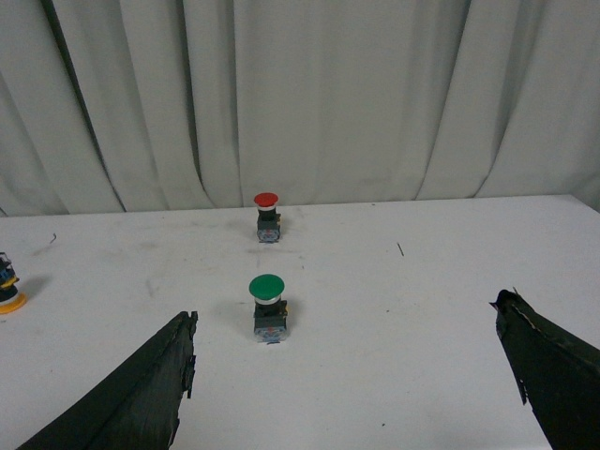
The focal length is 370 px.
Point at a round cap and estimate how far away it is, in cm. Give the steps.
Pixel: (267, 286)
Endpoints: (250, 292), (282, 281)
Size in pixels = sqrt((282 - 250)^2 + (292 - 281)^2) = 34 px
Real size ≈ 3.6 cm
Depth = focal length * real size / size in pixels = 370 * 3.6 / 34 = 39.2 cm
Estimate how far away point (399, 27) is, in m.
0.536
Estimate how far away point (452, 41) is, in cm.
55.5
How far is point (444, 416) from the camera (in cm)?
35.0
